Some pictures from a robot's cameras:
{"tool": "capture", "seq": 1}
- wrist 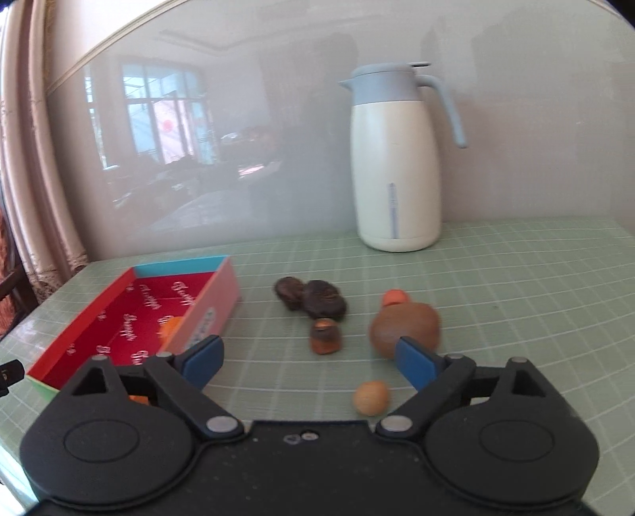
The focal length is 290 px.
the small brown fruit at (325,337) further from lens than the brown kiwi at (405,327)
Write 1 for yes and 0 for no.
1
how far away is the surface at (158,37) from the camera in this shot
About 40.6cm
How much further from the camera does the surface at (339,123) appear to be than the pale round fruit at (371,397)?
About 27.2cm
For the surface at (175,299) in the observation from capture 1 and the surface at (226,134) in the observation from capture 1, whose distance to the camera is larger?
The surface at (226,134) in the observation from capture 1
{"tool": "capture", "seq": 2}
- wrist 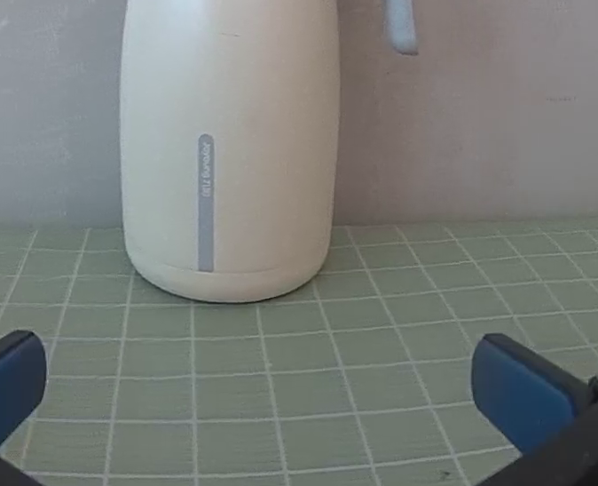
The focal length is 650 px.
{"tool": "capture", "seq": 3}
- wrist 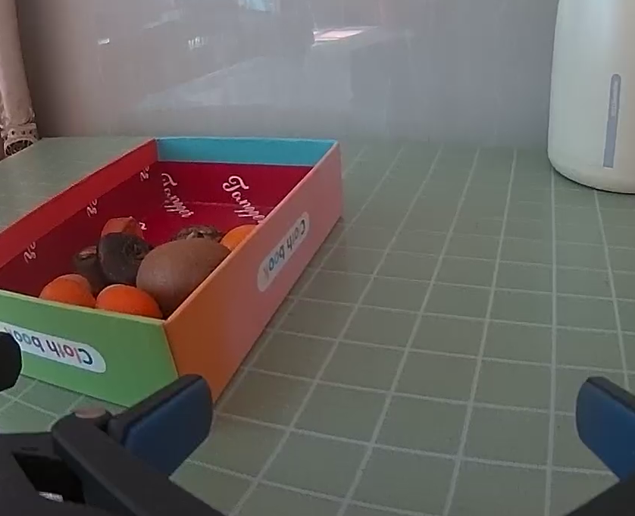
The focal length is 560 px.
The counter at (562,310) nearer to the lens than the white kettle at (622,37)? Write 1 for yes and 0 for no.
1
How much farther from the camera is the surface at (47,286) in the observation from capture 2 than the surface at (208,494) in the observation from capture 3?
17.3cm
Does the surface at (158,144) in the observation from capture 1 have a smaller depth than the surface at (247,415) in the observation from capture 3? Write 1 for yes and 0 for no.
0
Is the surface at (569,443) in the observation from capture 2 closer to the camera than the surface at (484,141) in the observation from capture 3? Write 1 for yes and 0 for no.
1
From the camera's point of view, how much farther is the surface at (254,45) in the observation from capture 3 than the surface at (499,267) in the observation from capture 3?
About 29.0cm
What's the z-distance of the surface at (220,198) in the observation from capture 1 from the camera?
About 55.3cm
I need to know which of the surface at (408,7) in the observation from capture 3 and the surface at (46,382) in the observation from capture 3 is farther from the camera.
The surface at (408,7) in the observation from capture 3
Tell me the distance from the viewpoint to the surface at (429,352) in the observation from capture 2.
About 34.6cm
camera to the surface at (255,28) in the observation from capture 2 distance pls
About 32.1cm
